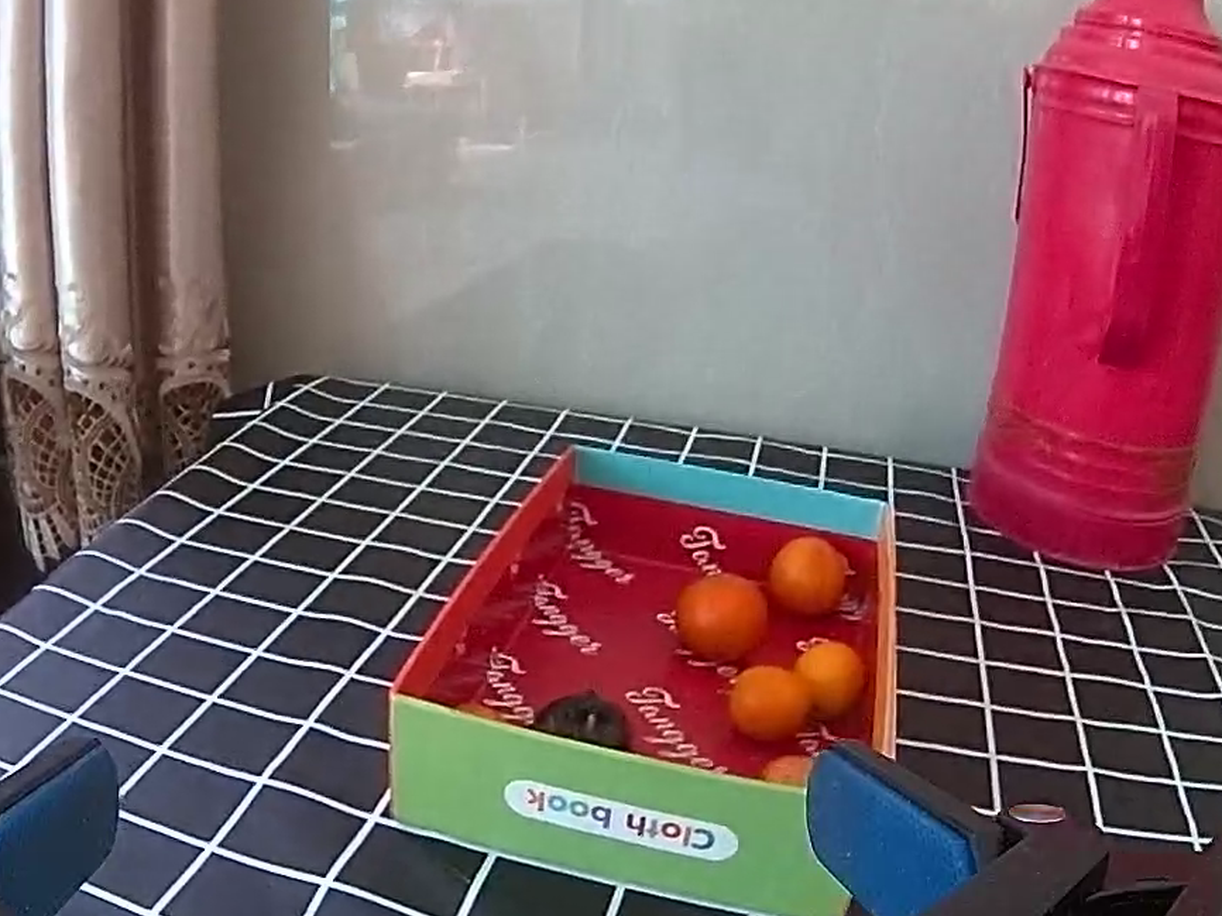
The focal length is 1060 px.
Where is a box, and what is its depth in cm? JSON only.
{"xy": [565, 604], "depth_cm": 50.0}
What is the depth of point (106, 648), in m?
0.455
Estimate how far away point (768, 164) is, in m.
0.671
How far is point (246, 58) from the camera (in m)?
0.764
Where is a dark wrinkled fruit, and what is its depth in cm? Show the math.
Pixel: (589, 706)
Edges: (545, 707), (628, 728)
Span in pixels = √((628 − 545)² + (728 − 707)²) = 86 px
Real span ≈ 3.3 cm
Depth = focal length × real span ÷ span in pixels = 1060 × 3.3 ÷ 86 = 40.7 cm
